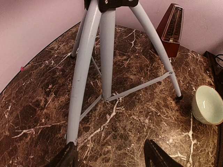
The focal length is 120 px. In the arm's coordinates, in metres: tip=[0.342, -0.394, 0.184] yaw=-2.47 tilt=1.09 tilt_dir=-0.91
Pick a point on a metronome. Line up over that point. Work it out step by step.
Metronome: pixel (171, 31)
Going straight down, the gripper lands at: (109, 157)
Error right in the picture: about 0.222 m
Error up in the picture: about 0.351 m
Picture right, in the arm's axes = (cos(yaw), sin(yaw)) = (cos(-2.47), sin(-2.47)) = (-0.783, -0.622)
Picture up, in the arm's axes = (-sin(yaw), cos(yaw)) = (0.622, -0.783)
Move = error right * picture right + error up * picture up = 0.222 * (-0.783, -0.622) + 0.351 * (0.622, -0.783) = (0.044, -0.413) m
Target = tip + move = (0.342, -0.394) + (0.044, -0.413) = (0.386, -0.807) m
Distance to move = sqrt(0.044^2 + (-0.413)^2) = 0.415 m
Lined up before moving (within 0.02 m)? 0.415 >= 0.02, so no
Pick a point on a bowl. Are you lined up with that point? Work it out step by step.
Bowl: pixel (208, 105)
Going straight down, the gripper lands at: (109, 157)
Error right in the picture: about 0.295 m
Error up in the picture: about 0.099 m
Picture right, in the arm's axes = (cos(yaw), sin(yaw)) = (cos(-2.47), sin(-2.47)) = (-0.783, -0.622)
Picture up, in the arm's axes = (-sin(yaw), cos(yaw)) = (0.622, -0.783)
Move = error right * picture right + error up * picture up = 0.295 * (-0.783, -0.622) + 0.099 * (0.622, -0.783) = (-0.169, -0.261) m
Target = tip + move = (0.342, -0.394) + (-0.169, -0.261) = (0.173, -0.655) m
Distance to move = sqrt((-0.169)^2 + (-0.261)^2) = 0.311 m
Lined up (within 0.02 m)? 0.311 >= 0.02, so no
